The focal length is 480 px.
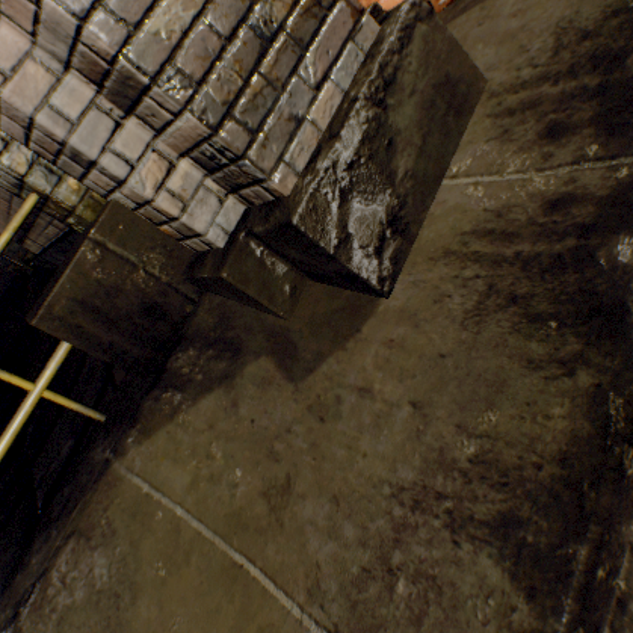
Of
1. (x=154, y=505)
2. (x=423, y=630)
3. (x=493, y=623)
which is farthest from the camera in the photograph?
(x=154, y=505)

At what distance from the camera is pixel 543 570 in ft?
2.87

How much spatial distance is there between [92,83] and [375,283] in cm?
96

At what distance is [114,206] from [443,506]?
1.36m

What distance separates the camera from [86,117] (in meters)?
1.31

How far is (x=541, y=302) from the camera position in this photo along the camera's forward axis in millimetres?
1127

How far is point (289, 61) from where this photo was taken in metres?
1.34

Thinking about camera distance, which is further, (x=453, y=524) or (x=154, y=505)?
(x=154, y=505)

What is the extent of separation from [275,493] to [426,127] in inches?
46.3

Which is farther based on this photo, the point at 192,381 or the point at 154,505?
the point at 192,381

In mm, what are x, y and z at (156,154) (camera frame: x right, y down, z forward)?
(-488, -493, 1423)

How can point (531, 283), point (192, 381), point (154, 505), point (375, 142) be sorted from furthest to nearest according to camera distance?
point (192, 381) → point (154, 505) → point (375, 142) → point (531, 283)

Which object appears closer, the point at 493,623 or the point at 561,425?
the point at 493,623

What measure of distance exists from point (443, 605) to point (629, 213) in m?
0.90

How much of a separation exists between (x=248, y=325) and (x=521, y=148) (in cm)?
100

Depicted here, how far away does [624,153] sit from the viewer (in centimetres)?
117

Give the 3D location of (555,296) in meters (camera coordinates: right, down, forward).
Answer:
(0.53, -0.05, 1.11)

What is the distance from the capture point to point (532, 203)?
129 cm

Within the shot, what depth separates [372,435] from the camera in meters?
1.26

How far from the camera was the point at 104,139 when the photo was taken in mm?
1339

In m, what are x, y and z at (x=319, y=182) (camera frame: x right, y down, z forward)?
(0.01, -0.36, 1.29)

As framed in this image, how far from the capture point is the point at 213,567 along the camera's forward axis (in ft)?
4.40

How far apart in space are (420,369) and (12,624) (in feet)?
4.99
